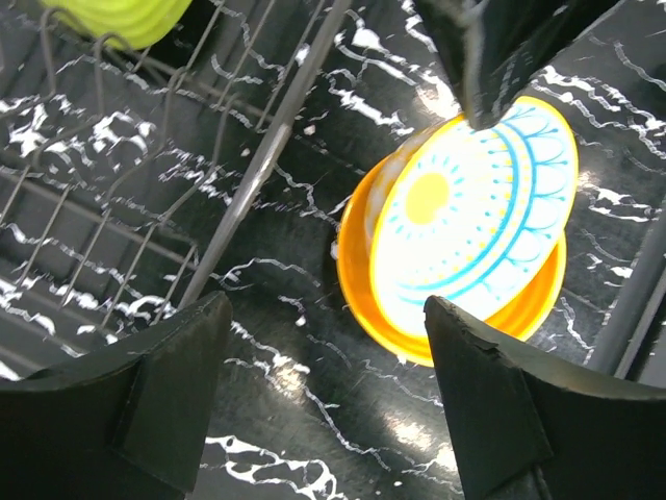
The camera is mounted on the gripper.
<question>Imagine wiping the image blank with a sideways stroke beginning at the left border. Does the orange bowl seen at 523,315 vanish ahead of the centre point? Return JSON.</question>
<answer>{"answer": "no"}</answer>
<question>Which half of the picture (left or right) would you mask so that the part of the orange bowl seen at 523,315 disappears? Return JSON.</question>
<answer>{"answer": "right"}</answer>
<question>Would the test x < width / 2 evaluate to true for the lime green bowl seen at 142,21? Return JSON.</question>
<answer>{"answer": "yes"}</answer>
